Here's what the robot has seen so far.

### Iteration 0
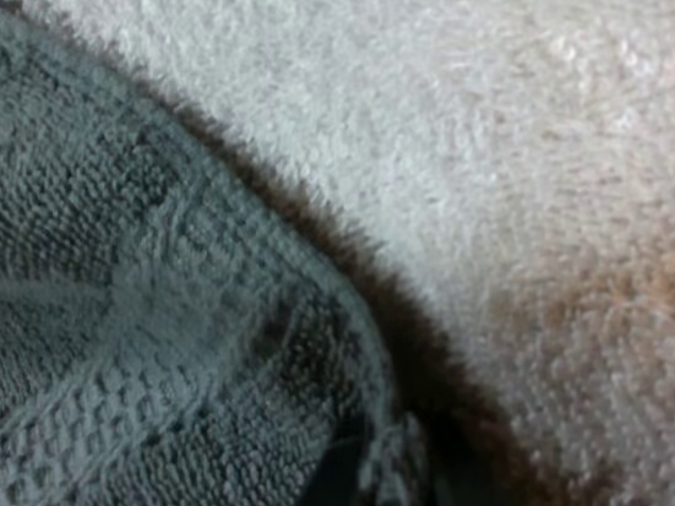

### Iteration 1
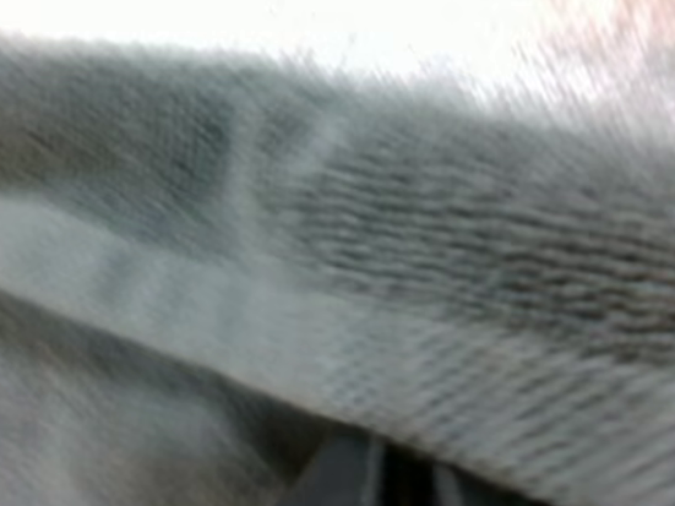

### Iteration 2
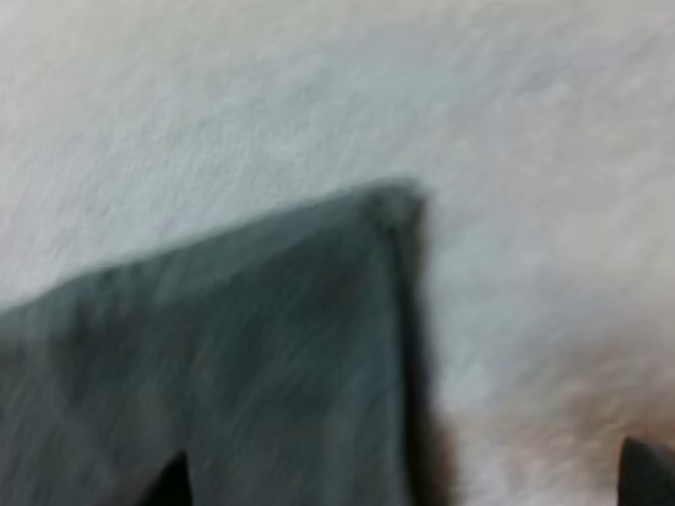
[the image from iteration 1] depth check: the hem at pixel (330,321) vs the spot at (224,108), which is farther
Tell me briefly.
The spot at (224,108), I'd say.
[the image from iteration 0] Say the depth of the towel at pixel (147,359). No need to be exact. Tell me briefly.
142 mm or so.
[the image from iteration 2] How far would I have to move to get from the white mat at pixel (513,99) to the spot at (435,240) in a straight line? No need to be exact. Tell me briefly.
About 59 mm, straight-line.
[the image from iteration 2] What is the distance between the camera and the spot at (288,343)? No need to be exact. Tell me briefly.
303 mm, roughly.
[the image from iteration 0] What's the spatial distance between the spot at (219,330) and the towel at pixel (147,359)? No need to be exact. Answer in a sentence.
It's about 18 mm.
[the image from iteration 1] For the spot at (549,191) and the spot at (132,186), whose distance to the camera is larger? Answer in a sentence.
That's the spot at (132,186).
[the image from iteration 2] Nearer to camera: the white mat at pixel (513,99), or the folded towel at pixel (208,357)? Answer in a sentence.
The white mat is nearer.
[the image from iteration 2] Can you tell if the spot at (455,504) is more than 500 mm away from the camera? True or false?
False
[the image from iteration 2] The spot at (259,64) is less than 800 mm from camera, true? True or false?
True
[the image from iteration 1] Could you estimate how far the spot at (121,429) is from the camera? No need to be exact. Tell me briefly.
138 mm from the camera.
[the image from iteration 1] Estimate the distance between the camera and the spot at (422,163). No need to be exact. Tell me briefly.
Maybe 115 mm.
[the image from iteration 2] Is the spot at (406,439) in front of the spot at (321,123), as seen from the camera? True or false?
True
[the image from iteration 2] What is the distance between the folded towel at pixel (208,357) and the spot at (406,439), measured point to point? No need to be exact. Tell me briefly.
Roughly 98 mm.
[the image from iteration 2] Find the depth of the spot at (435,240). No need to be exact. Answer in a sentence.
It's 280 mm away.
